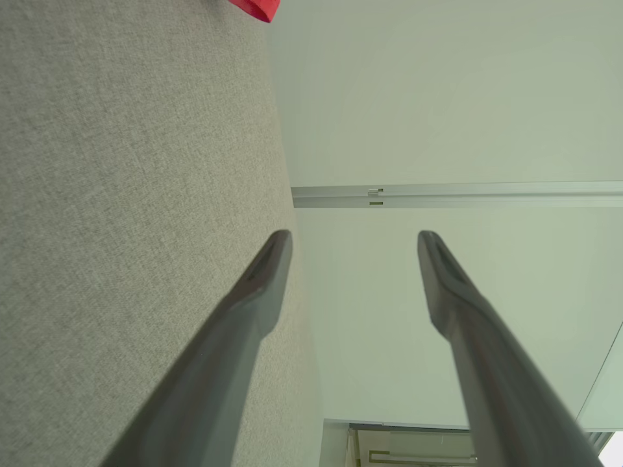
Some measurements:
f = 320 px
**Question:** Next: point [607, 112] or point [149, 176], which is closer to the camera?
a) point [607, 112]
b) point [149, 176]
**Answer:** b) point [149, 176]

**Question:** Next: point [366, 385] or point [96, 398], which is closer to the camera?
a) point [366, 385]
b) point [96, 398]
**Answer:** b) point [96, 398]

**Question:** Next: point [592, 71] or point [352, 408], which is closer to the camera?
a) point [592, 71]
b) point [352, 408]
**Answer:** a) point [592, 71]

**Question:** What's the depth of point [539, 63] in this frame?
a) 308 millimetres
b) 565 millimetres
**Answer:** b) 565 millimetres

